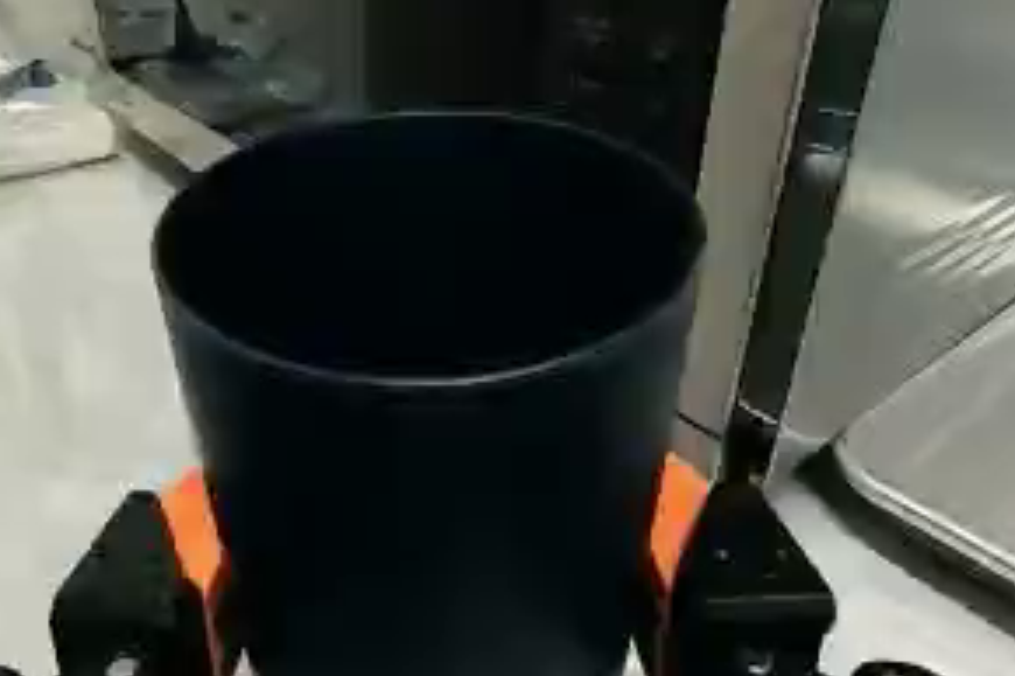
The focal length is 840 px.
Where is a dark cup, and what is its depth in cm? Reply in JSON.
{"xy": [425, 306], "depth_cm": 16.7}
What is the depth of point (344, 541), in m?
0.101
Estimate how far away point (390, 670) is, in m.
0.113
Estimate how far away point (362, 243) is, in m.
0.160
